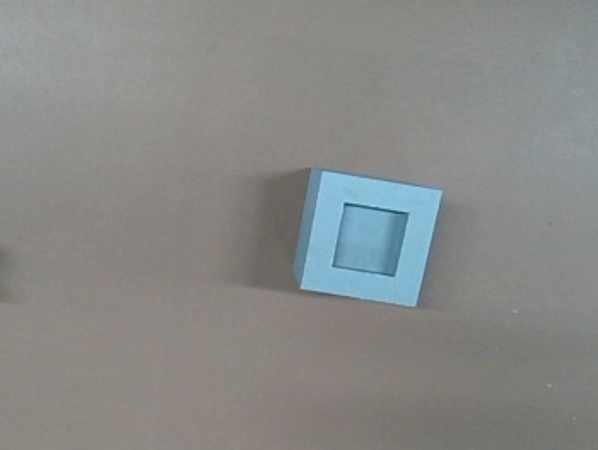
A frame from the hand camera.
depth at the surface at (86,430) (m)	0.586
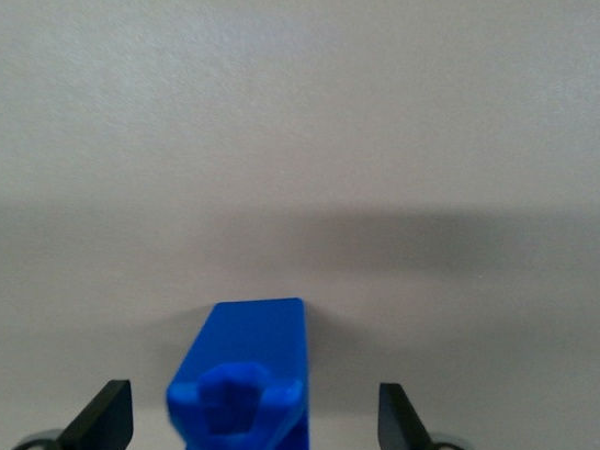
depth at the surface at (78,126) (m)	0.200
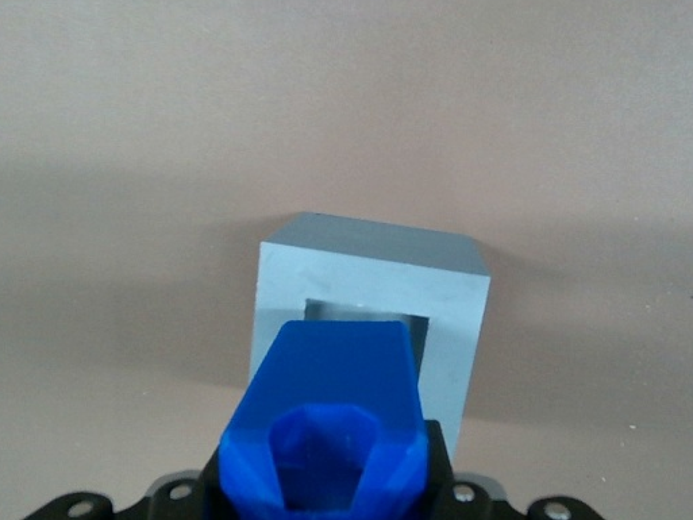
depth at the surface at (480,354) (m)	0.287
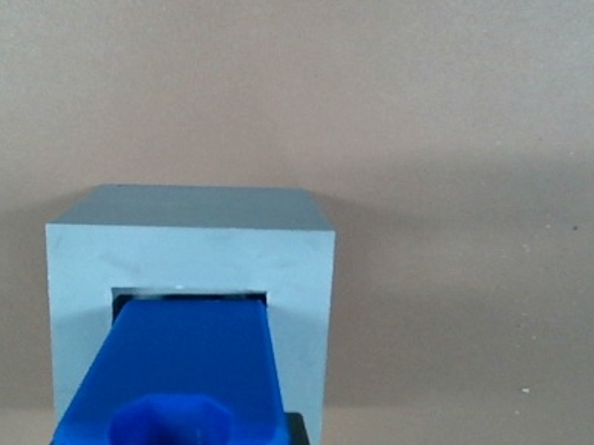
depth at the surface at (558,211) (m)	0.278
